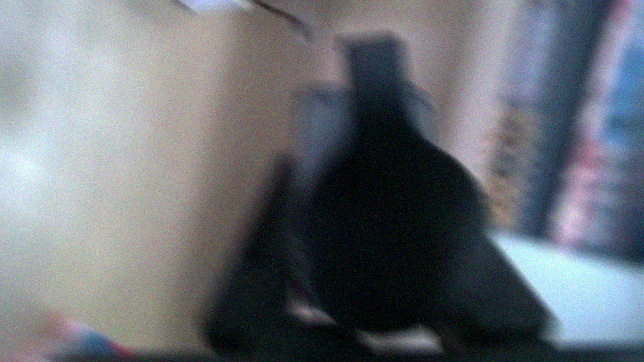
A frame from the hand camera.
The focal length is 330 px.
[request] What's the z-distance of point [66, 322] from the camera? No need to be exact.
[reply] 10 inches
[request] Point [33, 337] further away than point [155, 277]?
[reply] no
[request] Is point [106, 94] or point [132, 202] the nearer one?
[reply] point [106, 94]
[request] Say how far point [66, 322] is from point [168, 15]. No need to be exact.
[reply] 10 inches
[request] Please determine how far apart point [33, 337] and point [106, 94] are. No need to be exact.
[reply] 7 inches
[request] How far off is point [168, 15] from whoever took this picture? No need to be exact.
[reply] 10 inches
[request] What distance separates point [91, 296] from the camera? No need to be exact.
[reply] 10 inches
